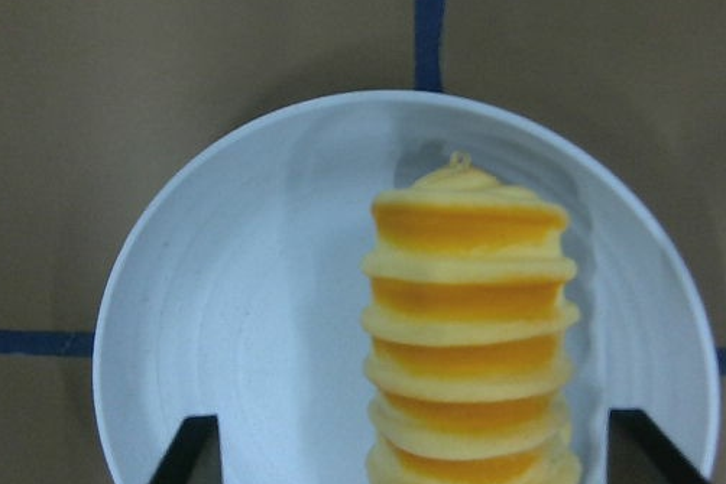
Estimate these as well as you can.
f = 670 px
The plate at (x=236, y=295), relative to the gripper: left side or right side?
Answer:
left
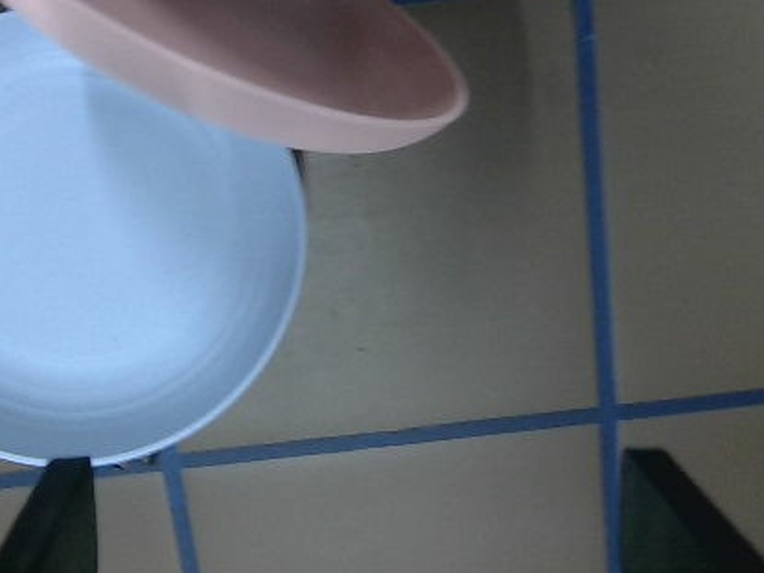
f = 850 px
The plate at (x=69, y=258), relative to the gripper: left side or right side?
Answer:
left
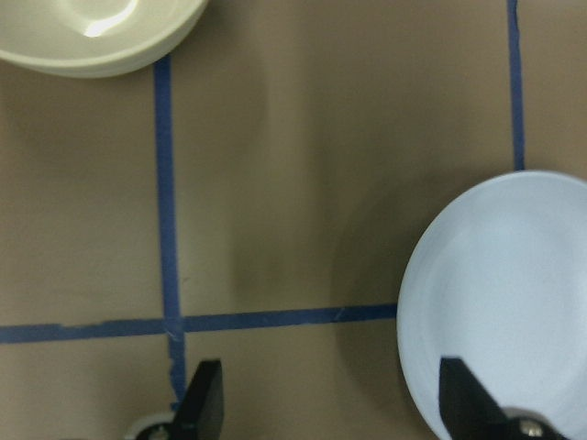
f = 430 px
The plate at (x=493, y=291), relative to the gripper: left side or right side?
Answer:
right
